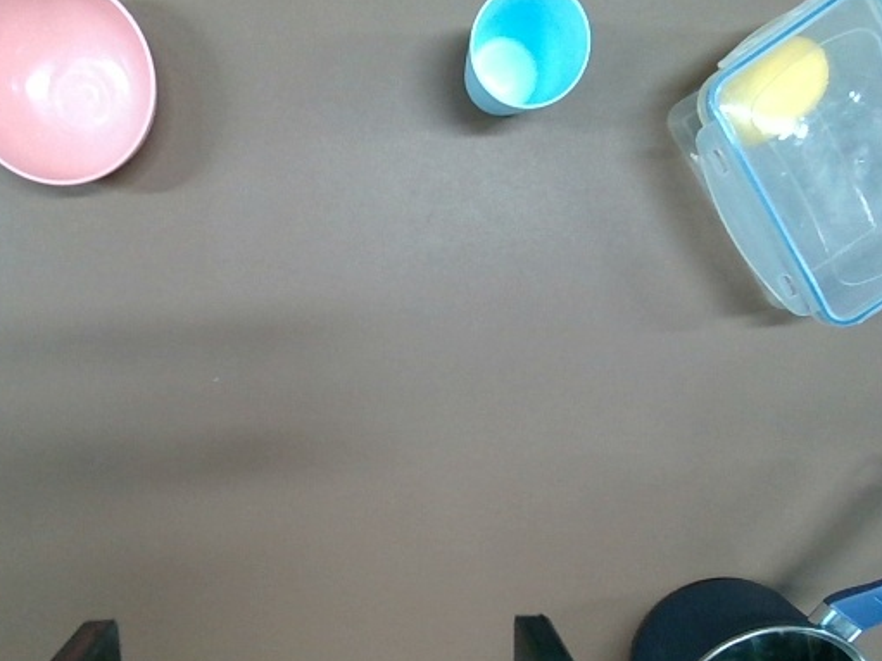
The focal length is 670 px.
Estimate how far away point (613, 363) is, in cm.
54.5
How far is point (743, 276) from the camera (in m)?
0.533
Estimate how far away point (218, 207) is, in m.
0.514
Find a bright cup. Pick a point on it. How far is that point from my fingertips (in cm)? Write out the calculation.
Where the fingertips would meet: pixel (321, 625), depth ≈ 16.4 cm
Bright cup: pixel (530, 30), depth ≈ 46.8 cm
Ahead = object depth − fingertip depth = 46.8 − 16.4 = 30.4 cm
Right of the fingertips ≈ 12.8 cm
Down from the fingertips ≈ -30.8 cm
Straight-line distance = √(ahead² + right² + down²) = √(30.4² + 12.8² + (-30.8)²) = 45.1 cm
